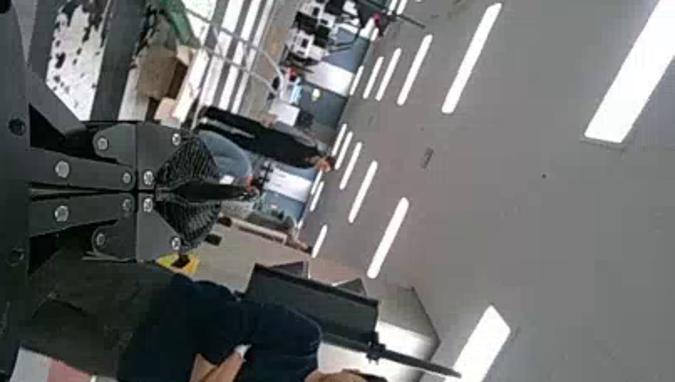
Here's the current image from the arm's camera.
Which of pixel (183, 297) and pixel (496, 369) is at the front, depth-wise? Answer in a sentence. The nearer one is pixel (183, 297).
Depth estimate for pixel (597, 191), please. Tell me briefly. 1.92 meters, roughly.
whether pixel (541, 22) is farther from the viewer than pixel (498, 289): yes
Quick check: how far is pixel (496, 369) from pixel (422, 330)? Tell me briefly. Approximately 0.75 meters.
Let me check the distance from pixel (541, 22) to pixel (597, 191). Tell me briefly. About 1.90 meters apart.
